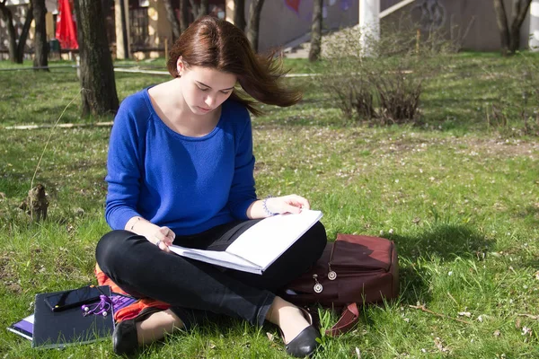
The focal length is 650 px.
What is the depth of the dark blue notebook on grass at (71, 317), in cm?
279.7
